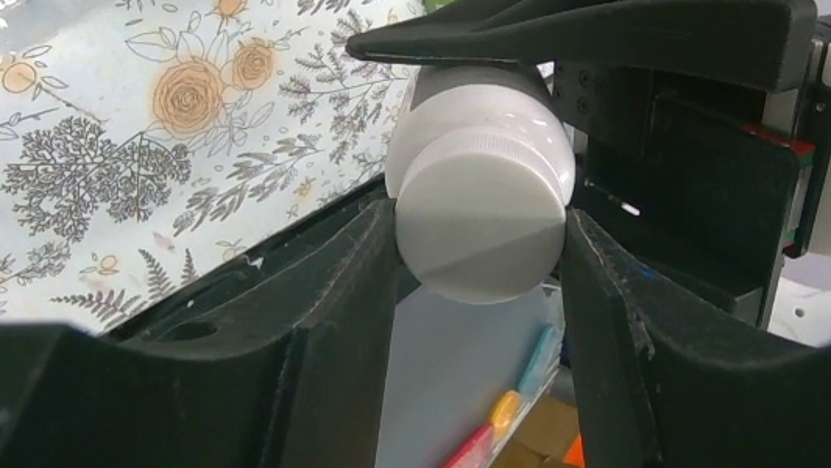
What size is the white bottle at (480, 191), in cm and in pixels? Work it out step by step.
Real size ≈ 6.1 cm
Endpoints: (480, 67), (480, 303)
Size in the image = 303 − 67 = 236 px
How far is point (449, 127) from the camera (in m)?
0.145
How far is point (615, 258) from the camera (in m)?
0.107
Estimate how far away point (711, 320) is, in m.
0.080
